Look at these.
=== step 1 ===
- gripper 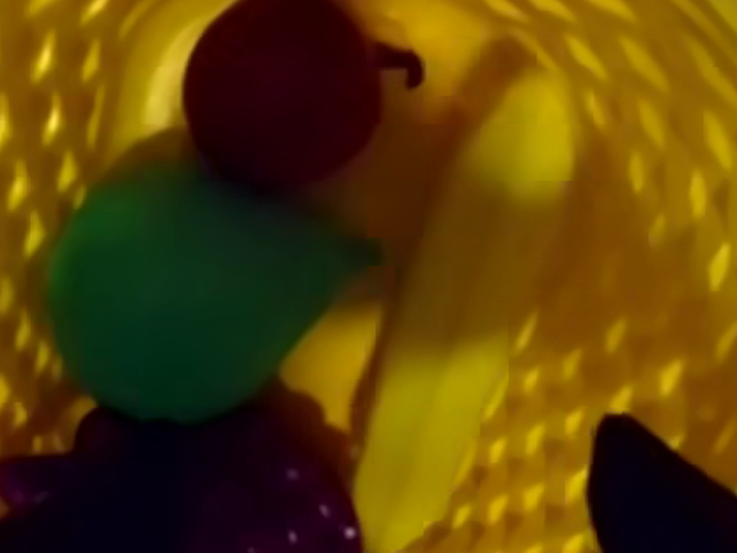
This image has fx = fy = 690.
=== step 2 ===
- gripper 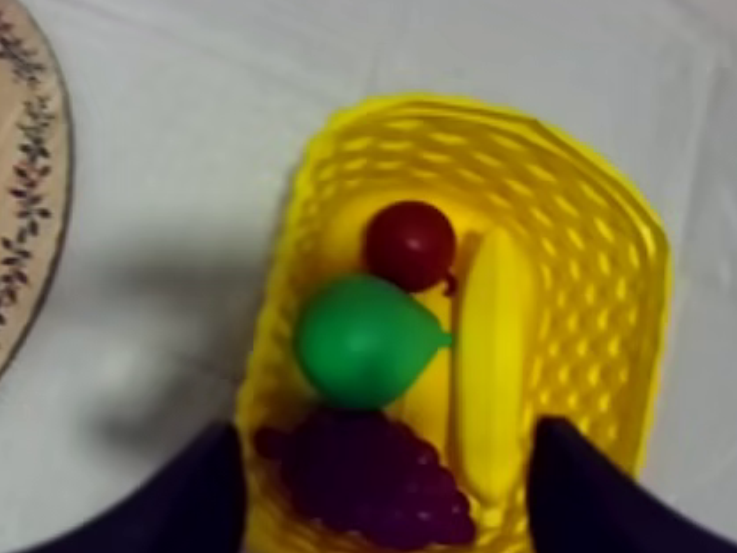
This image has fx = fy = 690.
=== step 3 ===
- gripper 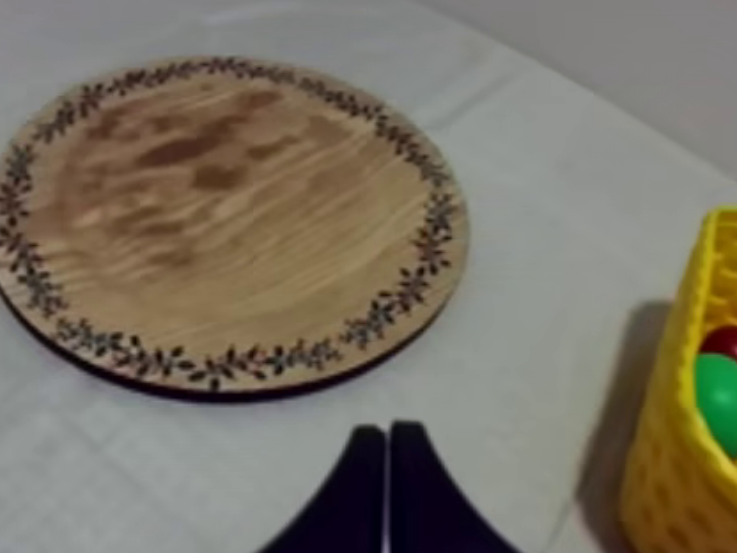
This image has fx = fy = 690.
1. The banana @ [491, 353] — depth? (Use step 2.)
349 mm.
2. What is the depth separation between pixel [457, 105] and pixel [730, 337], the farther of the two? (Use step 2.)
142 mm.
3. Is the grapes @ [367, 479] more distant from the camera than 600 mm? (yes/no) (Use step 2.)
No.
